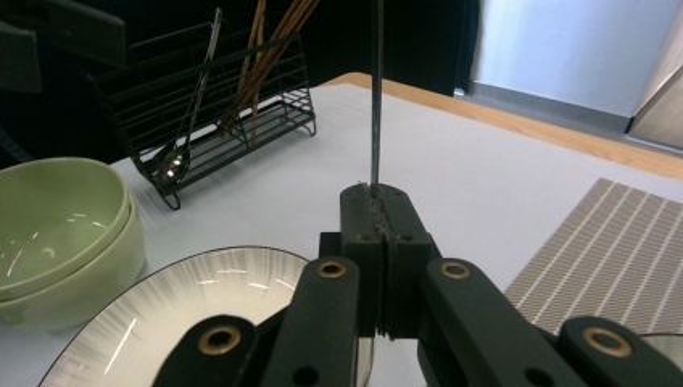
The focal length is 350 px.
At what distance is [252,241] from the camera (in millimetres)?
318

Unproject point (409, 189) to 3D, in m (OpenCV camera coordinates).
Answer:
(0.070, -0.003, 0.351)

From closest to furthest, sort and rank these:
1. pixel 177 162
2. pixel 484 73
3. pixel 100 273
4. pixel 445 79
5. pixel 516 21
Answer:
pixel 100 273, pixel 177 162, pixel 445 79, pixel 516 21, pixel 484 73

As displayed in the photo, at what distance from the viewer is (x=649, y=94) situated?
1500mm

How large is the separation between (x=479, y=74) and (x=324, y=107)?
5.369ft

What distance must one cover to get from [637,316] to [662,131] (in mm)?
1746

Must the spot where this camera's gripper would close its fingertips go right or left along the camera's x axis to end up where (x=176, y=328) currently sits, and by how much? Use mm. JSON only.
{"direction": "left", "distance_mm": 122}

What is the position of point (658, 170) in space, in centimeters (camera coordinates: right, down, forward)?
(32.7, -2.3, 35.8)

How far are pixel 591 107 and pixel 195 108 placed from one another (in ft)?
5.75

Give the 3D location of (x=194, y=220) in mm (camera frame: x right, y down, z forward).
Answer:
(-147, 28, 351)

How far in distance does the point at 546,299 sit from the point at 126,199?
1.017ft

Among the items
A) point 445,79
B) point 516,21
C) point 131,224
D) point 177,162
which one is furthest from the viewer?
point 516,21

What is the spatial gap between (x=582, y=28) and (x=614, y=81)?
0.26 meters

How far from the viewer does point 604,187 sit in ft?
1.05

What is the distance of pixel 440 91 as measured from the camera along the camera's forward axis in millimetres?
1495

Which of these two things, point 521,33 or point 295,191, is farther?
point 521,33

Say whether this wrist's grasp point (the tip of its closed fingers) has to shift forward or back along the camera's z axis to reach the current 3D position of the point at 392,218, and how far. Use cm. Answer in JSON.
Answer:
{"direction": "back", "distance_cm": 2.2}

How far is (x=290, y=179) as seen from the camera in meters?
0.39

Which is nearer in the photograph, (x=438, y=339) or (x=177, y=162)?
(x=438, y=339)

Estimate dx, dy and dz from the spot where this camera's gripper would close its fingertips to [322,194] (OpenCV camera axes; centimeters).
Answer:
(-2.7, -0.5, 24.8)

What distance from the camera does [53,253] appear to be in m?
0.28

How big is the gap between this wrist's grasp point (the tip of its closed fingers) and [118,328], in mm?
210

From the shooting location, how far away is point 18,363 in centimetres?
24.5

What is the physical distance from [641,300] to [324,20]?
138.1cm

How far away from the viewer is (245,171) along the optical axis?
410 millimetres

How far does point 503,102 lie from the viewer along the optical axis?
5.971 feet

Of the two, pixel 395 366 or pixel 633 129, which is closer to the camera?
pixel 395 366
